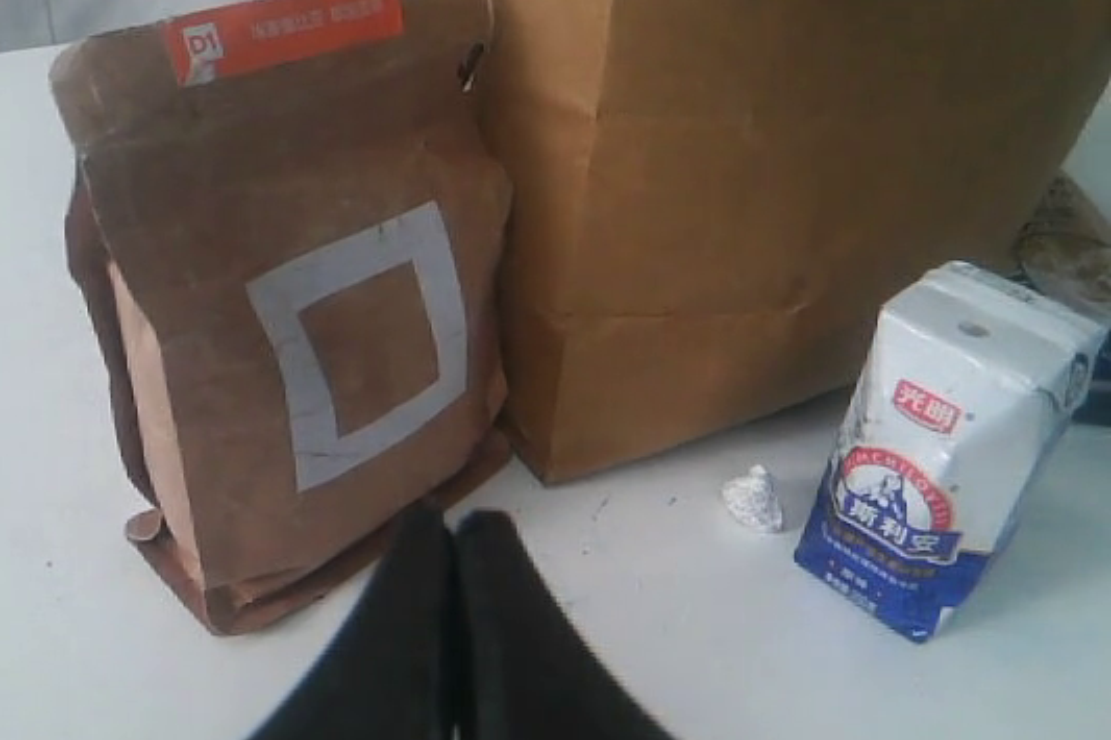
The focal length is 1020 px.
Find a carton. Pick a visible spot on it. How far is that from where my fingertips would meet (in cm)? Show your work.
Where the fingertips would meet: at (455, 583), depth ≈ 12.0 cm
Carton: at (955, 453), depth ≈ 26.6 cm
Ahead = object depth - fingertip depth = 26.6 - 12.0 = 14.6 cm
Right of the fingertips ≈ 13.1 cm
Down from the fingertips ≈ 0.5 cm
Distance = √(ahead² + right² + down²) = √(14.6² + 13.1² + 0.5²) = 19.6 cm
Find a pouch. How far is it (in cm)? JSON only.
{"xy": [301, 272], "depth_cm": 25.2}
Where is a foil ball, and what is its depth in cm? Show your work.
Position in the image: (749, 499)
Edges: (741, 476), (769, 532)
Span in the image = √((769 - 741)² + (532 - 476)²) = 63 px
Actual span ≈ 1.9 cm
Distance from the camera = focal length × actual span / span in the image = 1020 × 1.9 / 63 = 30.8 cm
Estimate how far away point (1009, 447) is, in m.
0.26
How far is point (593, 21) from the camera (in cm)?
25.6
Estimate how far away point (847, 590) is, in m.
0.31
